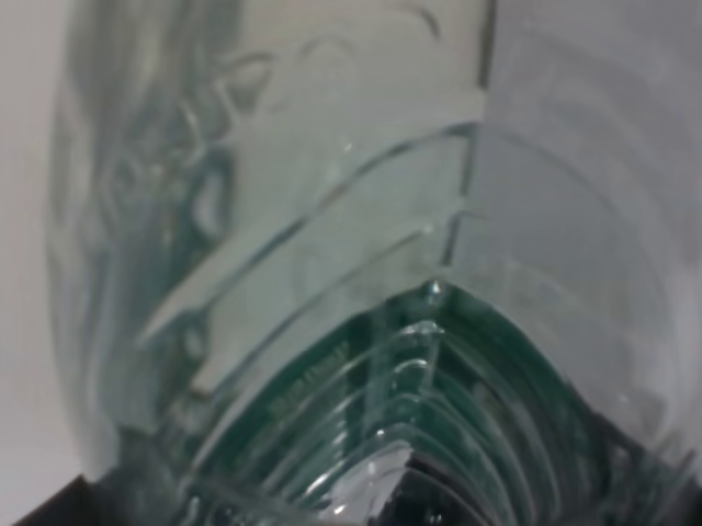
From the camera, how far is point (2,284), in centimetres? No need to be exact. about 22 cm
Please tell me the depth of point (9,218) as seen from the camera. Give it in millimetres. about 212 mm
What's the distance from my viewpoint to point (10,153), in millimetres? about 200 mm
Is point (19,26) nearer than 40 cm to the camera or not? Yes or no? yes
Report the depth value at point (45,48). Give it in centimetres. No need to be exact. about 19 cm
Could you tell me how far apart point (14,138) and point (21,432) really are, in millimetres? about 134 mm
